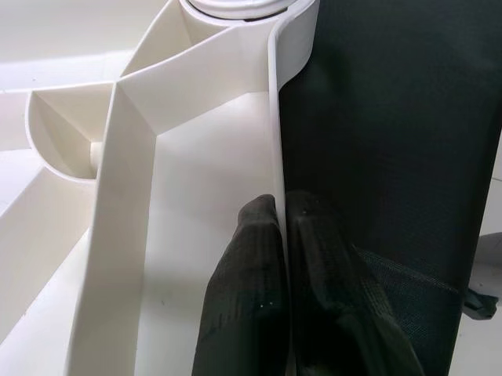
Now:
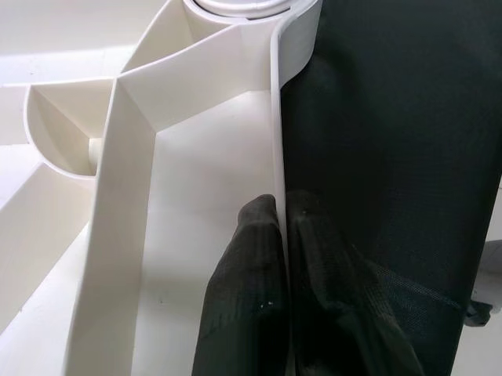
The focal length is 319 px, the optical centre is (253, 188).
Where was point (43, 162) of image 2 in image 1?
[44, 166]
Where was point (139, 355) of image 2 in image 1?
[141, 357]
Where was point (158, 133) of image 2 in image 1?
[158, 136]
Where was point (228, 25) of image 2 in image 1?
[226, 27]
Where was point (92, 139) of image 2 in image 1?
[93, 143]
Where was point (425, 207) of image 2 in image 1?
[426, 205]
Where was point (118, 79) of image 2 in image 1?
[117, 83]
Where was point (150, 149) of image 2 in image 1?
[150, 151]
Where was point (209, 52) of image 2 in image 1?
[207, 54]
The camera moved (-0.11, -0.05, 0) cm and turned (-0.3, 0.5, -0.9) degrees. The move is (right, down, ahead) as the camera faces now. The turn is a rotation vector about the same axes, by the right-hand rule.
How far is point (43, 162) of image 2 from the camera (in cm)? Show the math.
In image 1: (44, 166)
Lens distortion: small
With the camera's turn undone = (44, 166) rotated by (0.3, -0.5, 0.9) degrees = (40, 161)
Parallax in x = 40 − 43 = -3 px, too small to triangulate
Estimated depth ≈ 14.5 cm
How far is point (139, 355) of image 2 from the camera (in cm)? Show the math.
In image 1: (141, 357)
Lens distortion: small
With the camera's turn undone = (141, 357) rotated by (0.3, -0.5, 0.9) degrees = (136, 354)
Parallax in x = 136 − 139 = -3 px, too small to triangulate
Estimated depth ≈ 11.5 cm
